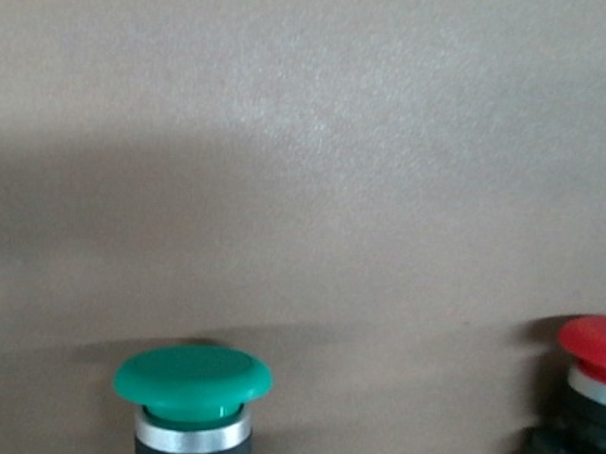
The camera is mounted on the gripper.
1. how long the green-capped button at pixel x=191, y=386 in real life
1.4 inches.
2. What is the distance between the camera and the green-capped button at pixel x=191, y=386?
5.2 inches.
